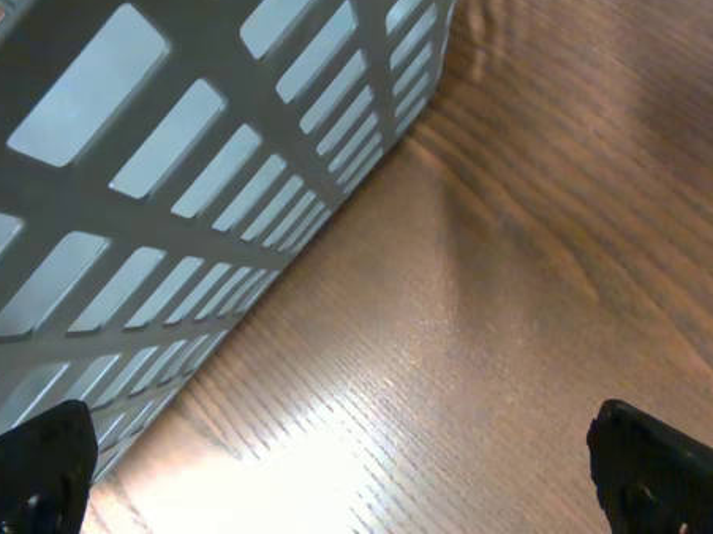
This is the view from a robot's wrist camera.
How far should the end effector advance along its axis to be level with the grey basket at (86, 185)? 0.009 m
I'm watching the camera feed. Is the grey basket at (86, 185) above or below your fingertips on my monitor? Above
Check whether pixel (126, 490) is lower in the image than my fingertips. Yes
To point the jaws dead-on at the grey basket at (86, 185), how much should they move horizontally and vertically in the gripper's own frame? Left by 0.040 m and up by 0.045 m
